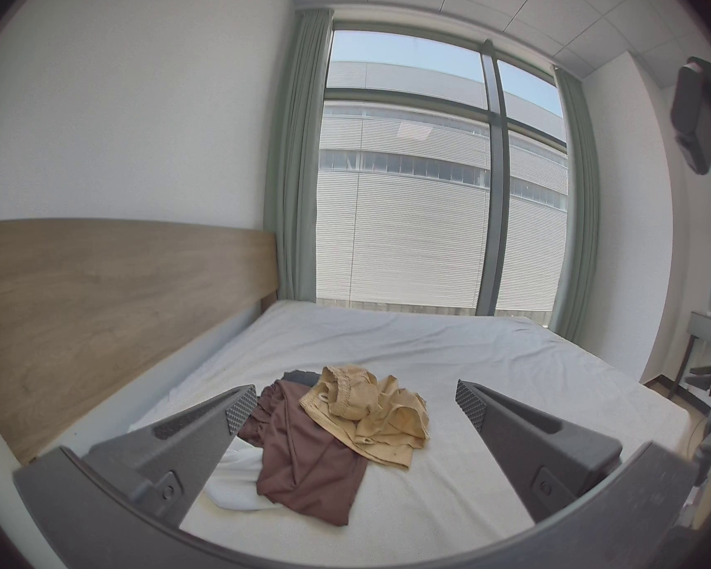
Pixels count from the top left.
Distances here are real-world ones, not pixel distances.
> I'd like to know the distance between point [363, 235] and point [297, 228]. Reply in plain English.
Looks like 475 mm.
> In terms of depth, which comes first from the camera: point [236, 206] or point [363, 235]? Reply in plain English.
That's point [236, 206].
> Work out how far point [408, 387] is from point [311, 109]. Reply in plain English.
Around 1653 mm, point to point.
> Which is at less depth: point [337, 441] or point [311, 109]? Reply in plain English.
Looks like point [337, 441].
